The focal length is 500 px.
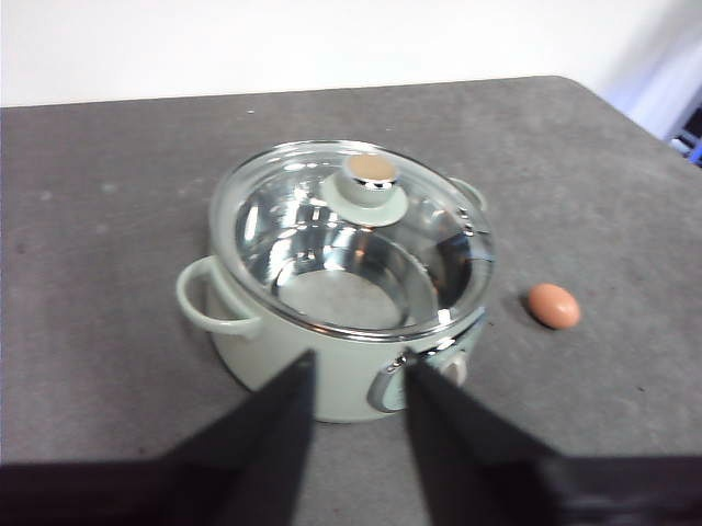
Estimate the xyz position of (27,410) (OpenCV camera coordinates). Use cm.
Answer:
(-26.0, 11.6, 39.3)

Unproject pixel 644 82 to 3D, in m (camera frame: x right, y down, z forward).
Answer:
(0.731, -0.464, 1.281)

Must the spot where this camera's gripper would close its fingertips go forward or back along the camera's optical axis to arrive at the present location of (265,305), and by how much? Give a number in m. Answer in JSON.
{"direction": "forward", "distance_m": 0.205}

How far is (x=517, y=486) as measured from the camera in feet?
0.201

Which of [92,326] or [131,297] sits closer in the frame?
[92,326]

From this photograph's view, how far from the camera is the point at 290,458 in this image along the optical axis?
0.333 ft

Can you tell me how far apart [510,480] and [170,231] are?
0.547 m

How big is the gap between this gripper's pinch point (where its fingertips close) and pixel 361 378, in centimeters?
22.9

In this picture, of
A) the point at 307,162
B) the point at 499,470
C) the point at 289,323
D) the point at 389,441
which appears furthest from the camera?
the point at 307,162

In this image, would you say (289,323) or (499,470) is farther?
(289,323)

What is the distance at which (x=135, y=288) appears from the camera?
0.494m

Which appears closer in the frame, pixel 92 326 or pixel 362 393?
pixel 362 393

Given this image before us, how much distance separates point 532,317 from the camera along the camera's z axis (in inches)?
22.34

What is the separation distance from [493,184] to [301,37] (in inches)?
14.70

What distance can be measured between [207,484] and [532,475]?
0.039 meters

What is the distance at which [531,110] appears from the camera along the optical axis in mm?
945

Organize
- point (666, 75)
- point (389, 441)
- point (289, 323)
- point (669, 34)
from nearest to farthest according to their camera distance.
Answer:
point (289, 323), point (389, 441), point (669, 34), point (666, 75)

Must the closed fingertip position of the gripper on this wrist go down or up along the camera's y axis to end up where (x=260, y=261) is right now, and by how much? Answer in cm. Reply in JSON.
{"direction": "up", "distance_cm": 2.9}

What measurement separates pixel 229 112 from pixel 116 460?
529 millimetres

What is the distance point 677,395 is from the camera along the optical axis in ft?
1.730

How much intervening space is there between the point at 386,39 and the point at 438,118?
15.9 cm

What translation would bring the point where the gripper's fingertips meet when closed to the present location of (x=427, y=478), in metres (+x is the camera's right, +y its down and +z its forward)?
(0.014, 0.018, -0.029)

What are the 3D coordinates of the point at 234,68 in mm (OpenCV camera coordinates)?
(-191, -299, 764)

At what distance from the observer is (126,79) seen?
0.706 m

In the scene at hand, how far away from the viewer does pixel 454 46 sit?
92.3 cm

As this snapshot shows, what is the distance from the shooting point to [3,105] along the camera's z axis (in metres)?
0.657

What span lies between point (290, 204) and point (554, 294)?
305mm
